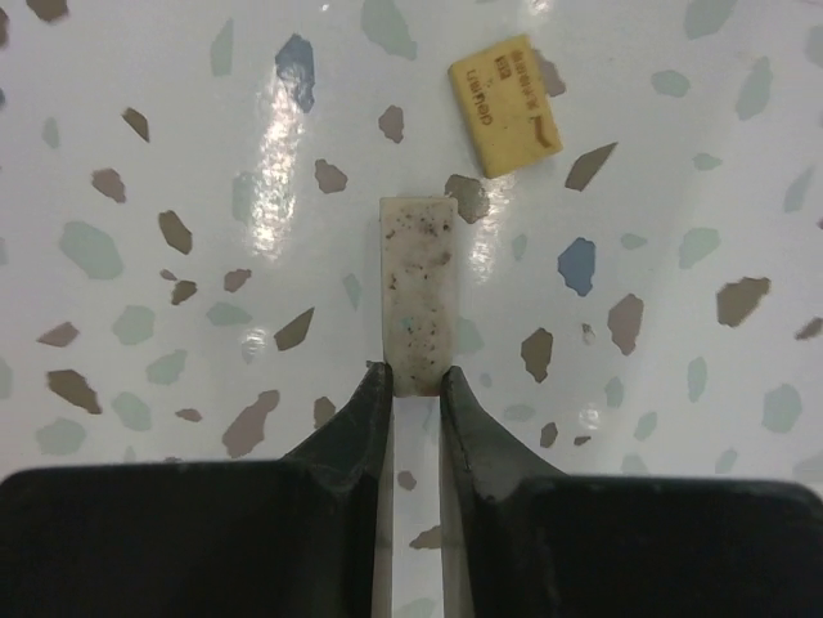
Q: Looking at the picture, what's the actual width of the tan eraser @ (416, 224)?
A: 19 mm
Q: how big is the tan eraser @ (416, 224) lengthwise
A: 51 mm
